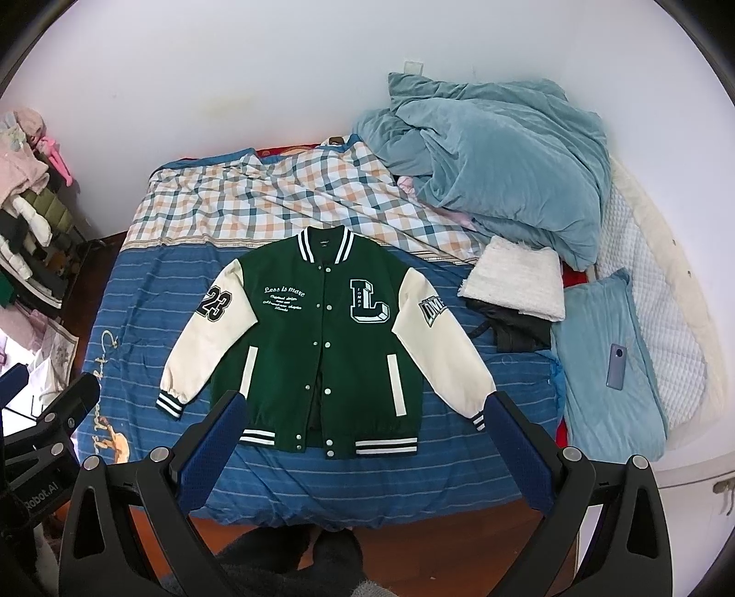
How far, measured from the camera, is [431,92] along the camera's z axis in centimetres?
81.7

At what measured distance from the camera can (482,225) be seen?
2.674 ft

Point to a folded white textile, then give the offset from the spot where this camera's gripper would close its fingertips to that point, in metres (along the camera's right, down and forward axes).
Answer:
[516, 285], offset (0.415, -0.105, 0.572)

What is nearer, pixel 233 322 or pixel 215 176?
pixel 233 322

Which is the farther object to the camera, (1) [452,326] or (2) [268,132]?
(2) [268,132]

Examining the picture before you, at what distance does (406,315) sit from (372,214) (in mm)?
356

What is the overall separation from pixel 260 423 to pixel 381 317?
396mm

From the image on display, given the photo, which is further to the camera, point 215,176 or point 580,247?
point 215,176

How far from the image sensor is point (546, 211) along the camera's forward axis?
0.64 m

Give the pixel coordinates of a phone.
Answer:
(615, 365)

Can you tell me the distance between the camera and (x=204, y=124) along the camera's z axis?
0.90 m

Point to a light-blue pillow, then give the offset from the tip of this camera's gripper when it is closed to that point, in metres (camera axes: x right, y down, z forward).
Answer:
[601, 395], offset (0.667, 0.205, 0.439)

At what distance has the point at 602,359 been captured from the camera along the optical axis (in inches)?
23.76

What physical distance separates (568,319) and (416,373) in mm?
514

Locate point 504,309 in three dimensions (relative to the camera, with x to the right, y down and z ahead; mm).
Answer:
(386, -1, 722)

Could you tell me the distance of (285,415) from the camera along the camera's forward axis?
59.2 cm

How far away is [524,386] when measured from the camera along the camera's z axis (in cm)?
65.5

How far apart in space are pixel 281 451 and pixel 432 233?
731 millimetres

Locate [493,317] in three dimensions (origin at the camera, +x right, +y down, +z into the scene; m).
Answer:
(0.351, 0.019, 0.725)

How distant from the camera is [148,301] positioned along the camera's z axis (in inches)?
27.45
